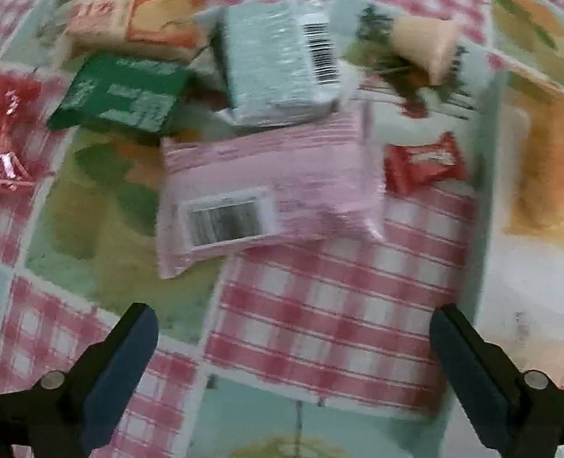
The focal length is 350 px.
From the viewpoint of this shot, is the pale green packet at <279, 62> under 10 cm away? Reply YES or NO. NO
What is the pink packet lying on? The pink packet is lying on a patterned cloth with pink and white checks.
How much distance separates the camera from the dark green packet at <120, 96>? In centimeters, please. It's about 15.5 cm away.
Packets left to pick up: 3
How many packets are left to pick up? There are 3 packets left to pick up.
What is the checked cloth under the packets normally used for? Covering a table
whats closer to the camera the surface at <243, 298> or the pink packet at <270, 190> Looks like the pink packet at <270, 190>.
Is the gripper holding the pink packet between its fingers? No, the pink packet is lying on the cloth beyond the gripper's fingers.
